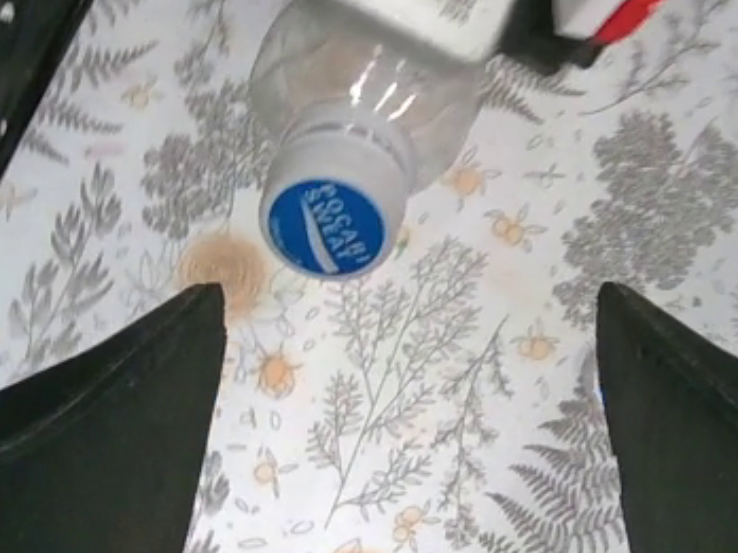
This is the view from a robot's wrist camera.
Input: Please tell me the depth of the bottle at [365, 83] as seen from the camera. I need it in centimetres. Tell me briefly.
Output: The camera is 18.6 cm from the bottle at [365, 83].
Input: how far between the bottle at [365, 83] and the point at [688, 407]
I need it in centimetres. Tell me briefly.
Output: They're about 11.4 cm apart.
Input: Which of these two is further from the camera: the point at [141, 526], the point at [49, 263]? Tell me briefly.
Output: The point at [49, 263], it's more distant.
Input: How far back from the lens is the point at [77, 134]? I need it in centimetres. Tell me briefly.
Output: Maybe 38.6 cm.
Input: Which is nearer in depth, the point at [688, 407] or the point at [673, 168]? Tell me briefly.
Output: The point at [688, 407] is closer.
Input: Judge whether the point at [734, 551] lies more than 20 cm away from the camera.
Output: no
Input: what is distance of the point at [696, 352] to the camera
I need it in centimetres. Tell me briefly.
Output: Its depth is about 10.8 cm.
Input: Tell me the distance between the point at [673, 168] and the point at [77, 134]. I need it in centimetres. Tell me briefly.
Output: Approximately 29.9 cm.
